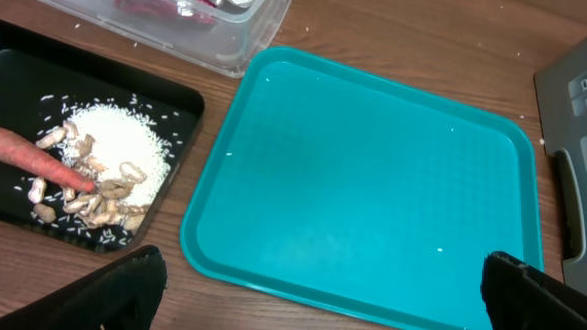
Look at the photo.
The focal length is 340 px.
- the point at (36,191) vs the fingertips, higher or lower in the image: higher
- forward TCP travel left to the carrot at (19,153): 20.8 centimeters
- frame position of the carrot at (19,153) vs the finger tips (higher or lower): higher
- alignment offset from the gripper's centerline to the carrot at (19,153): left by 29.1 centimeters, then down by 7.3 centimeters
